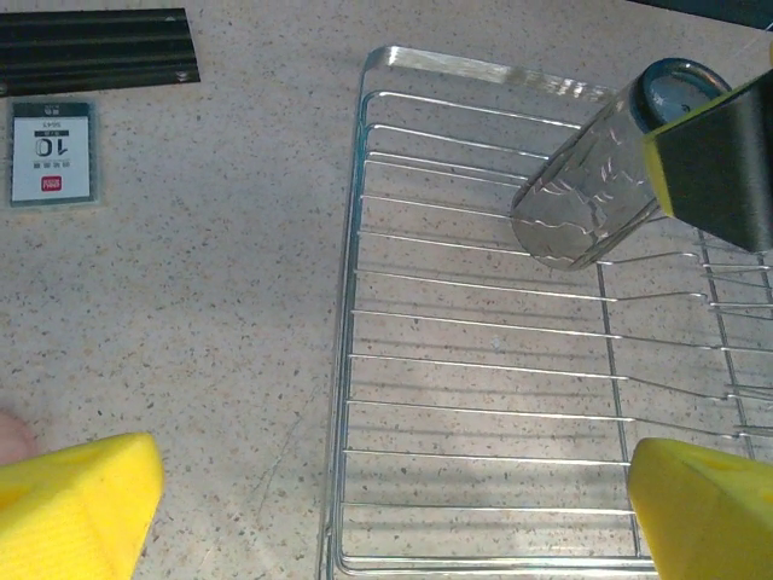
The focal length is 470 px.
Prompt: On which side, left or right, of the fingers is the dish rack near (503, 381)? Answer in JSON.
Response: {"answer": "right"}

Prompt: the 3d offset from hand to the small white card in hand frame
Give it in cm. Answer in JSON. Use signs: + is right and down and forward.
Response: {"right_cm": -23.7, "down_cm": -1.0, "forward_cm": 25.7}

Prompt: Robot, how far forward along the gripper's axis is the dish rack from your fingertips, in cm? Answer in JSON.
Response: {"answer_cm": 21.4}

